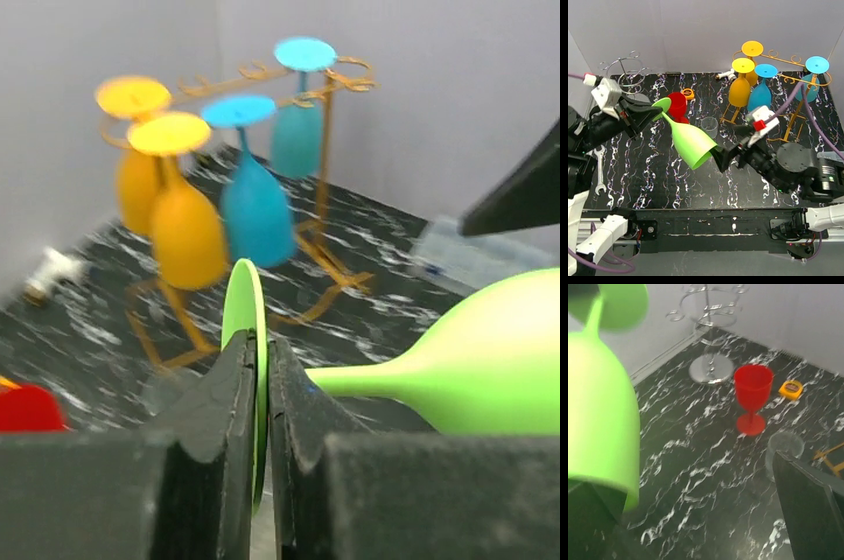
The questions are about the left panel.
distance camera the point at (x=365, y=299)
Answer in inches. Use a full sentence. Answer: Relative to the camera, the point at (x=365, y=299) sits at a depth of 31.6 in.
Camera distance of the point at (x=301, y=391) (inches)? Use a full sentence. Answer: Measured from the camera, the point at (x=301, y=391) is 3.9 in away.
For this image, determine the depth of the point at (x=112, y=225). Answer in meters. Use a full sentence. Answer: The camera is separated from the point at (x=112, y=225) by 0.905 m.
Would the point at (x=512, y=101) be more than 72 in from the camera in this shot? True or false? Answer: False.
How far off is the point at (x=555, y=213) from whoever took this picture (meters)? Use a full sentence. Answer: The distance between the lens and the point at (x=555, y=213) is 0.290 m.
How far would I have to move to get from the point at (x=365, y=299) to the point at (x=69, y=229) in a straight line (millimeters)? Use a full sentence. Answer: The segment joining the point at (x=365, y=299) and the point at (x=69, y=229) has a length of 503 mm.
